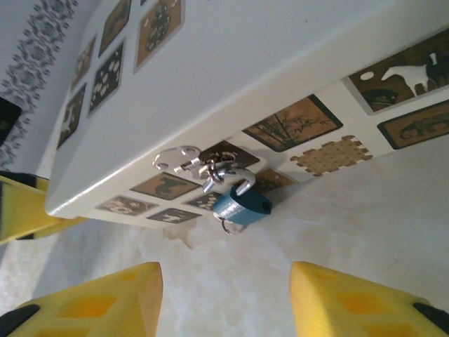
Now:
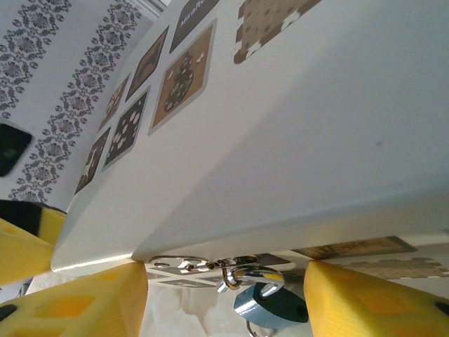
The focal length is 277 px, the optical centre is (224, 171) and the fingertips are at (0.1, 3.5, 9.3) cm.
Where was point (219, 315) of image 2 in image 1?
[199, 232]
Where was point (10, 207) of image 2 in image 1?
out of view
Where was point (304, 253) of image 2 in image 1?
[269, 145]
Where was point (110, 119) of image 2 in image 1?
[84, 76]
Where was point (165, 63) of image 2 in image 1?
[138, 14]
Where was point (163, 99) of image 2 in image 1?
[143, 42]
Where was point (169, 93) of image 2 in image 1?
[148, 36]
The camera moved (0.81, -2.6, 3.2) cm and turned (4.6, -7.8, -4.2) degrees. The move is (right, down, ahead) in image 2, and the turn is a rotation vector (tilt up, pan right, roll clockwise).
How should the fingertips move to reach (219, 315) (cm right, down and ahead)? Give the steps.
Match in image 1: (199, 232)
Lens distortion: small
Without the rotation = (199, 232) rotated by (-4.6, 7.8, 4.2) degrees = (231, 255)
Shift in y = 255 - 315 = -60 px
Pixels from centre = 255 - 171 = 84 px
Depth = (focal length × move down - pixels from centre × move ahead) / shift = (277 × (-2.6) - 84 × 3.2) / (-60) = (-720.2 - 268.8) / (-60) = -989 / (-60) = 16.5 cm
Right of the camera = (x - centre x) × depth / focal length = (219 - 224) × 16.5 / 277 = -0.3 cm
Down from the camera = (y - centre y) × depth / focal length = (315 - 171) × 16.5 / 277 = 8.6 cm
From the fingertips = (right, down, depth) - fingertips = (-0.3, 8.6, 16.5) - (0.1, 3.5, 9.3) = (-0.4, 5.1, 7.2) cm
Between the fingers? no
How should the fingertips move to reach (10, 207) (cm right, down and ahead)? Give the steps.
Match in image 1: out of view, so can't triangulate
Estimated depth ≈ 22.9 cm
Right of the camera ≈ -17.9 cm
Down from the camera ≈ 3.0 cm
From the fingertips = (right, down, depth) - fingertips = (-17.9, 3.0, 22.9) - (0.1, 3.5, 9.3) = (-18.0, -0.5, 13.6) cm
Between the fingers? no
